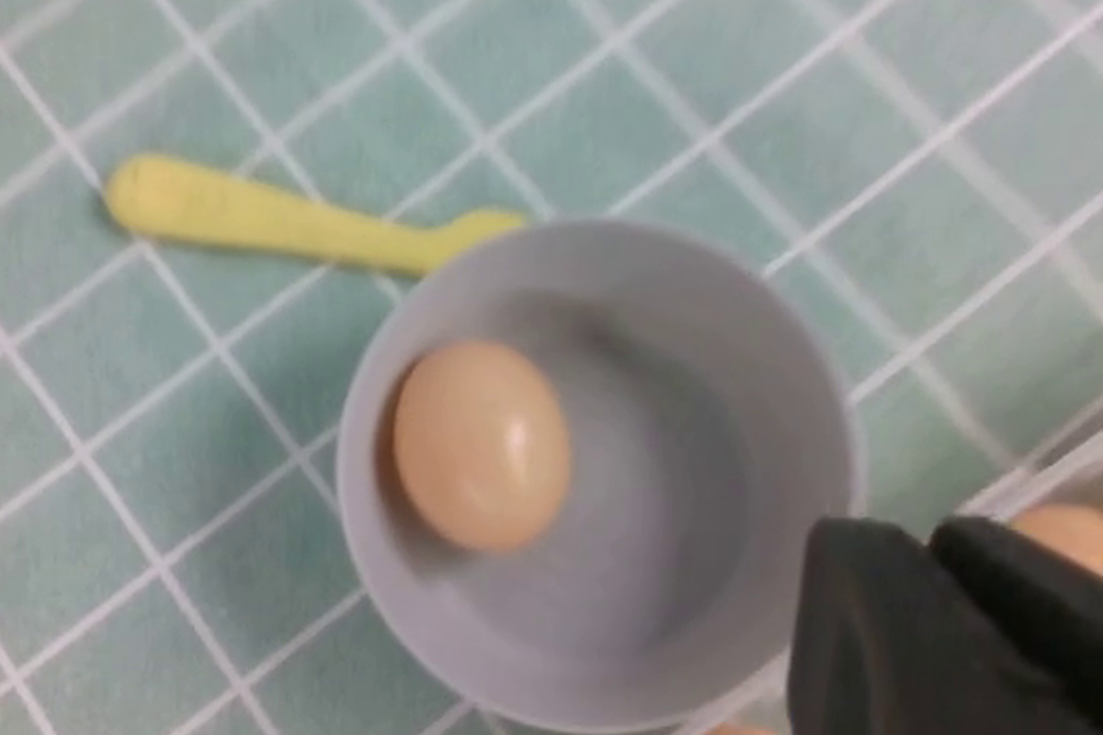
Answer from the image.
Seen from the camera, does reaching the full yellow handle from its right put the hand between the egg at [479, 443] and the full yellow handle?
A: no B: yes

B

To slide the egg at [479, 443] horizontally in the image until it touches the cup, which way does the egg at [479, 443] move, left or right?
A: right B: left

A

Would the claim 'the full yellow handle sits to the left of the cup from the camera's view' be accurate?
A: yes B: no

A

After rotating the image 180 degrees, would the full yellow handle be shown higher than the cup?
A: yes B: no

B

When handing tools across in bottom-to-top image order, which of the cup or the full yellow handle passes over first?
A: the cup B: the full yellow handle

A

